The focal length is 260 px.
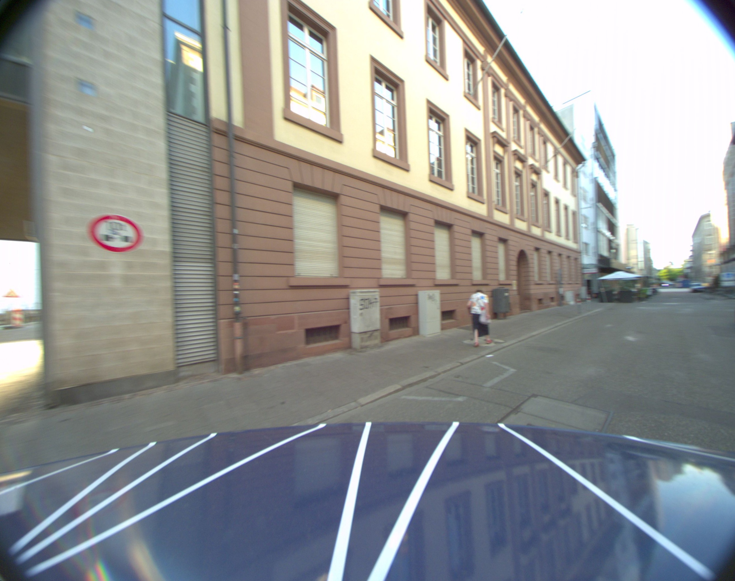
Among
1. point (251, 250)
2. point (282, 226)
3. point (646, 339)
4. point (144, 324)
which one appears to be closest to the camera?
point (144, 324)

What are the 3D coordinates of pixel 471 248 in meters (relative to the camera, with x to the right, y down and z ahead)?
(4.59, -1.99, 11.50)

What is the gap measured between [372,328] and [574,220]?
27.2 meters

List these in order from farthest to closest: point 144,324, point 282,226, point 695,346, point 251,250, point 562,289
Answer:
point 562,289
point 695,346
point 282,226
point 251,250
point 144,324

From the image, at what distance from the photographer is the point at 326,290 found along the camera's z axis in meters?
6.20

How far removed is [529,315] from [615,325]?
3844 mm

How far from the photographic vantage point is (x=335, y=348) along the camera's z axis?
6372 mm

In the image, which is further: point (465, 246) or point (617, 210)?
point (617, 210)

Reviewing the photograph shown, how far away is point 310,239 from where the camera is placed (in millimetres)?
6270

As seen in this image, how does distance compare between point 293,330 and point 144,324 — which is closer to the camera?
point 144,324

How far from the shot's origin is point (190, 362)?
466cm

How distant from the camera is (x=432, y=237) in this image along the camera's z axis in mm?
9126

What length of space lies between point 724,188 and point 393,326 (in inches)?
2510

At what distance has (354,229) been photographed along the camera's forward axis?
22.5ft

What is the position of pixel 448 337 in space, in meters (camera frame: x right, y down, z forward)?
(2.70, 1.50, 8.78)

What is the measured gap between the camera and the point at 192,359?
4.69 meters

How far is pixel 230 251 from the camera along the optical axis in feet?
15.6

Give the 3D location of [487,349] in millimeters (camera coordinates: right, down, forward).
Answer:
(3251, 1541, 7069)

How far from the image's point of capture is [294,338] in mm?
5660

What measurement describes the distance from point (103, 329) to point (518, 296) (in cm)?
2720

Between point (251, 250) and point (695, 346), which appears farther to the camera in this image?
point (695, 346)

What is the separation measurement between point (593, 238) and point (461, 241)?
96.1 ft

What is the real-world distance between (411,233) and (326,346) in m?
4.59
